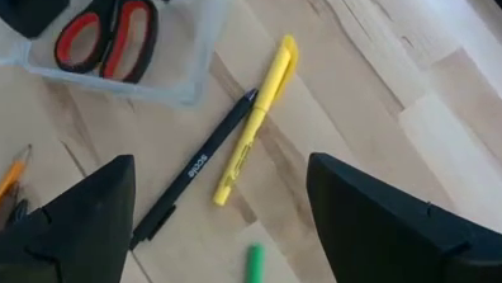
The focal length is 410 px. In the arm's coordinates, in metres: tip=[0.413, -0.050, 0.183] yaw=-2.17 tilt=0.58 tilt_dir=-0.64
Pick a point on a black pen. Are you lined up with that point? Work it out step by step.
Black pen: at (200, 165)
Where the gripper would land: (199, 192)
Offset right in the image ≈ 0.001 m
Offset up in the image ≈ 0.019 m
Image right, in the arm's axes = (cos(yaw), sin(yaw)) = (cos(-2.17), sin(-2.17)) = (-0.564, -0.826)
Image up, in the arm's axes = (-sin(yaw), cos(yaw)) = (0.826, -0.564)
Move = offset right × image right + offset up × image up = 0.001 × (-0.564, -0.826) + 0.019 × (0.826, -0.564) = (0.015, -0.012) m
Target = tip + move = (0.413, -0.050) + (0.015, -0.012) = (0.428, -0.062) m
Length of the move = √(0.015² + (-0.012)²) = 0.019 m
Lined up (within 0.02 m)? 0.019 < 0.02, so yes
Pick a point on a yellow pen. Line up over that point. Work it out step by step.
Yellow pen: at (256, 114)
Where the gripper would land: (199, 192)
Offset right in the image ≈ 0.042 m
Offset up in the image ≈ 0.056 m
Image right, in the arm's axes = (cos(yaw), sin(yaw)) = (cos(-2.17), sin(-2.17)) = (-0.564, -0.826)
Image up, in the arm's axes = (-sin(yaw), cos(yaw)) = (0.826, -0.564)
Move = offset right × image right + offset up × image up = 0.042 × (-0.564, -0.826) + 0.056 × (0.826, -0.564) = (0.023, -0.066) m
Target = tip + move = (0.413, -0.050) + (0.023, -0.066) = (0.436, -0.116) m
Length of the move = √(0.023² + (-0.066)²) = 0.070 m
Already lined up (within 0.02 m)? 0.070 ≥ 0.02, so no
